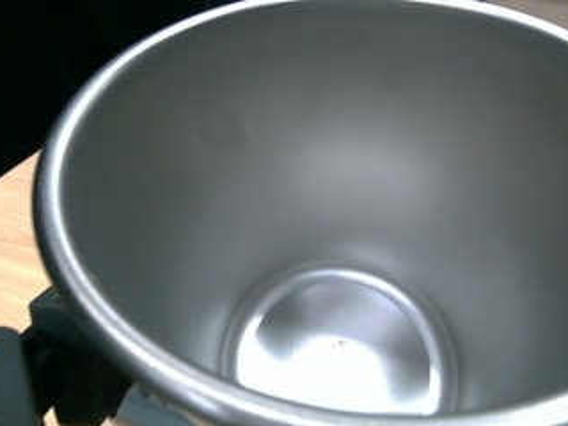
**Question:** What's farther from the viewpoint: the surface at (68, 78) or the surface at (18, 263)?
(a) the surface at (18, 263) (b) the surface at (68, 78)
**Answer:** (b)

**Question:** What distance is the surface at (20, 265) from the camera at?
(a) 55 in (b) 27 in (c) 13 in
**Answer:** (c)

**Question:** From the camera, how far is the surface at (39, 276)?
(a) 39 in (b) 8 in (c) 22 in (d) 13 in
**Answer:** (d)

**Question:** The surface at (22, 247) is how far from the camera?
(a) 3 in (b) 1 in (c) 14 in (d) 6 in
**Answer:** (c)

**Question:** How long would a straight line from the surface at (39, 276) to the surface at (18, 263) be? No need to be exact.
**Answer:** 1 in

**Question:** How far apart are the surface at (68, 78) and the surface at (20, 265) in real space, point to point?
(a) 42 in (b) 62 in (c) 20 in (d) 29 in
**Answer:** (a)

